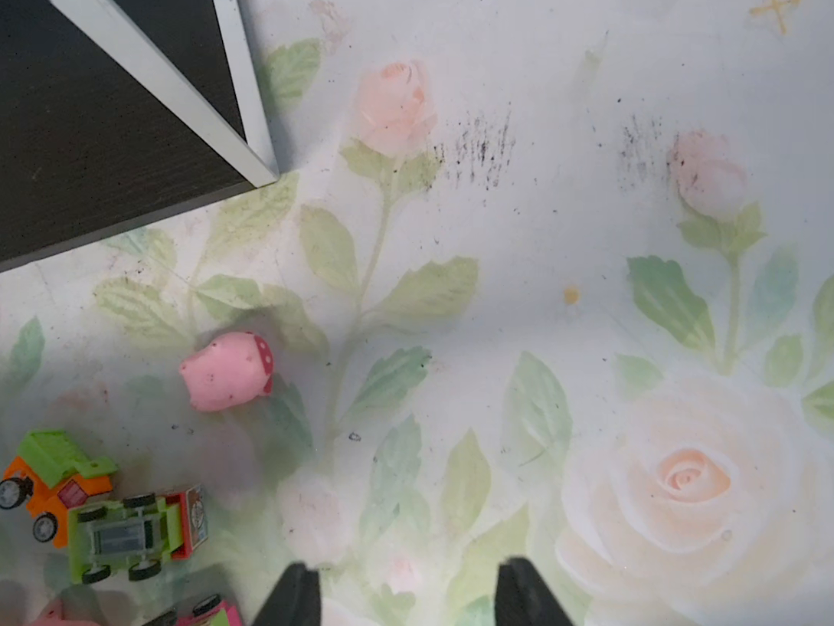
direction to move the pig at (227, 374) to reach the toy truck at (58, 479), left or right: left
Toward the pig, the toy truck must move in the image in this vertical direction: up.
